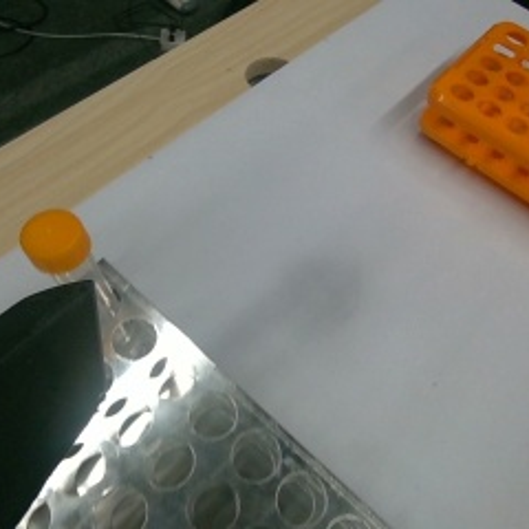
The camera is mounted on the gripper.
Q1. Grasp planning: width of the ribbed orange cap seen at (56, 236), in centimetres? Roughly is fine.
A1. 2 cm

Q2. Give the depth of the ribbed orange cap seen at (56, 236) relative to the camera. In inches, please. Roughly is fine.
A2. 6 in

